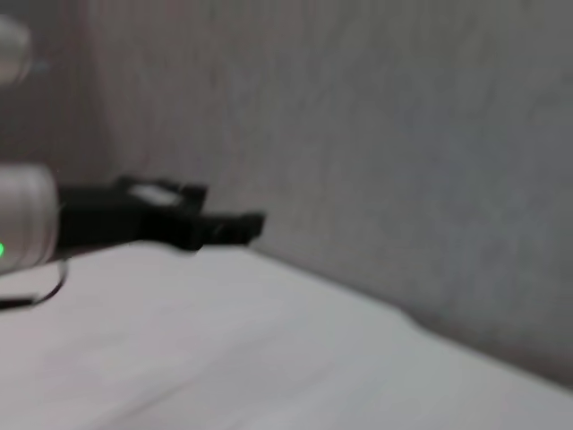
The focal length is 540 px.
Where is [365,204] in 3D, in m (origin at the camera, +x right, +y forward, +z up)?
(0.094, 0.692, 0.015)

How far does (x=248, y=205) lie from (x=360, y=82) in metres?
0.28

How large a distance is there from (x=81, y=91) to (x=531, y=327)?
86.2cm

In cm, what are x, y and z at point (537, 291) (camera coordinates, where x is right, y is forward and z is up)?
(25.5, 56.9, -7.8)

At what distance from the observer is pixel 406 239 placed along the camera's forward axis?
662 millimetres

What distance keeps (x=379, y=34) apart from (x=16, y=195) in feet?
1.53

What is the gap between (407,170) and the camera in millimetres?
640

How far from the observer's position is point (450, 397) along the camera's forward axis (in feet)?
1.82

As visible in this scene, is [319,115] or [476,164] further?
[319,115]

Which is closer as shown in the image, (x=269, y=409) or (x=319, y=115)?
(x=269, y=409)

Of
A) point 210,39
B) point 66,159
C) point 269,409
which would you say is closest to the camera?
point 269,409

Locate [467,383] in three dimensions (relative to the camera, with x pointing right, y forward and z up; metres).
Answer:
(0.184, 0.576, -0.177)

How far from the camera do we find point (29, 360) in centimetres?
55.7

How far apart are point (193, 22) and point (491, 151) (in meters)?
0.49

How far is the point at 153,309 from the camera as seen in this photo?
687 mm

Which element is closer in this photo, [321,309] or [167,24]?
[321,309]

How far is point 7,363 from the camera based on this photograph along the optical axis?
548 millimetres

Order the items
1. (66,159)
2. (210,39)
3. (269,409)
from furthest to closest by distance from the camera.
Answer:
(66,159) > (210,39) > (269,409)

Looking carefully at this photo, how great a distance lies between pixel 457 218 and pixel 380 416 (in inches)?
9.12

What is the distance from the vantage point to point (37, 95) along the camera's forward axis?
1053mm

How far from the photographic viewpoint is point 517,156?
55.1cm

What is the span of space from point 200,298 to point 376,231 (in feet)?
0.82

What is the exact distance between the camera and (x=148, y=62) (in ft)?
3.05
